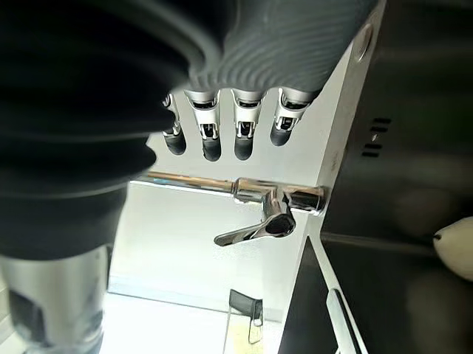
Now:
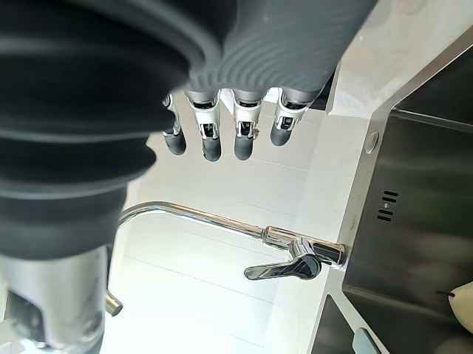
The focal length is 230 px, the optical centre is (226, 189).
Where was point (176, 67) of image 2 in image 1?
on the gripper
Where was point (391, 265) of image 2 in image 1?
[375, 205]
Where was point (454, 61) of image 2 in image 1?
out of view
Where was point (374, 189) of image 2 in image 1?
[360, 118]
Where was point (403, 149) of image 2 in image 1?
[405, 52]
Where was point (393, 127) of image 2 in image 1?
[393, 18]
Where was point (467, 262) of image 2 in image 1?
[466, 193]
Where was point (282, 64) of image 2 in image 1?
on the gripper
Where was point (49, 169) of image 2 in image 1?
on the gripper
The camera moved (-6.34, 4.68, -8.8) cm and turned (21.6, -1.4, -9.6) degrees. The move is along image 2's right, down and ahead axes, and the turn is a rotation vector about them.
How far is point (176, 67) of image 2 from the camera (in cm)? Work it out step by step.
In image 1: it moves with the camera, so can't triangulate
Depth by eye ≈ 6.3 cm
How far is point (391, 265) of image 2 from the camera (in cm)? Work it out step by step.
In image 1: (375, 205)
Lens distortion: small
Without the rotation = (375, 205) rotated by (-21.6, 1.4, 9.6) degrees = (390, 331)
Parallax in y = 331 - 265 = 66 px
Pixels from centre = 331 - 189 = 142 px
Depth = (focal length * move down - pixels from centre * move ahead) / parallax = (230 * 4.68 - 142 * (-8.8)) / 66 = (1076.4 - (-1249.6)) / 66 = 2326 / 66 = 35.2 cm
